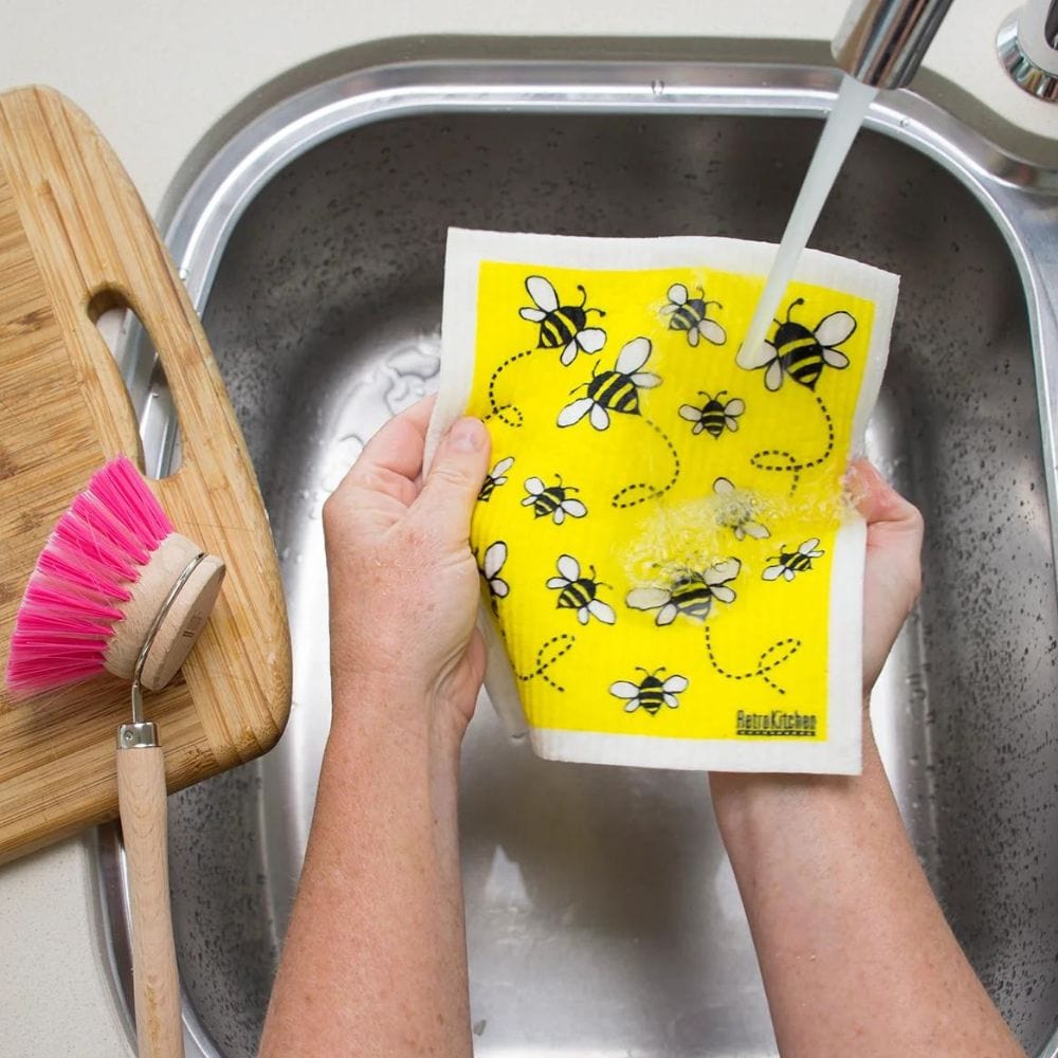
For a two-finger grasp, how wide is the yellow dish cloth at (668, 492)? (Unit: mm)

195

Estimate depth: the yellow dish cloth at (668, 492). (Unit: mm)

562

